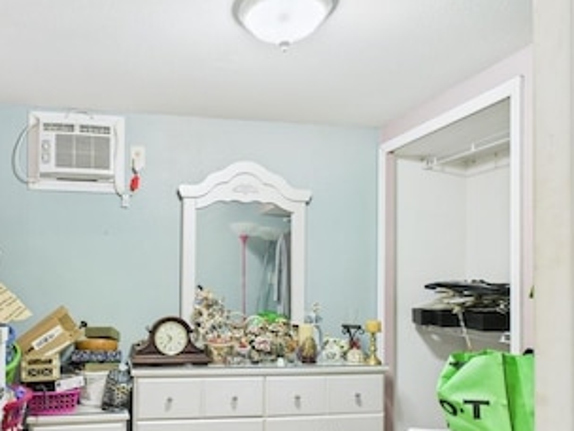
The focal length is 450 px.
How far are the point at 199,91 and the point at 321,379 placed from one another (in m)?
1.79

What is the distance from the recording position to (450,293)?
319 centimetres

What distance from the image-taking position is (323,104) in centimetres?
301

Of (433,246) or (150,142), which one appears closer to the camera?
(150,142)

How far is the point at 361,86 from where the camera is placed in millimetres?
2782

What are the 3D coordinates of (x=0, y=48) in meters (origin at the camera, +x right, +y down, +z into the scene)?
(-1.33, -0.78, 1.96)

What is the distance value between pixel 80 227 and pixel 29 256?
36 centimetres

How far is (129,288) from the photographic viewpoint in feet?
8.94

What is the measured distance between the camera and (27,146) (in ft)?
8.43

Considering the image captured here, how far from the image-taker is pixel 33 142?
2561 mm

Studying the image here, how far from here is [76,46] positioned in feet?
6.62

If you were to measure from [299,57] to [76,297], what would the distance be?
6.05 feet

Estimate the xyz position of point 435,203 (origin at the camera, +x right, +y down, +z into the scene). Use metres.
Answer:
(0.95, -0.05, 3.53)

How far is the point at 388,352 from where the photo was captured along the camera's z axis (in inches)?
126

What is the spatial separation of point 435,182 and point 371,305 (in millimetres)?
963

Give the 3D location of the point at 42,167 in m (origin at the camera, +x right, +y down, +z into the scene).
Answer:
(-1.47, -0.30, 2.50)

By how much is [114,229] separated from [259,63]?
1.30 m

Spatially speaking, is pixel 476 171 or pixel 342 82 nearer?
pixel 342 82

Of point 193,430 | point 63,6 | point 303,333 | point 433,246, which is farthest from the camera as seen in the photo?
point 433,246

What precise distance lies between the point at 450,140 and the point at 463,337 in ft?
4.13

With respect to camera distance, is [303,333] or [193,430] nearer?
[193,430]

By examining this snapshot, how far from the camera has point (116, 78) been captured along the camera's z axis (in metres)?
2.37

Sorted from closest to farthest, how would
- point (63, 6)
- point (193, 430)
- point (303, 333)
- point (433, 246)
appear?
point (63, 6) < point (193, 430) < point (303, 333) < point (433, 246)
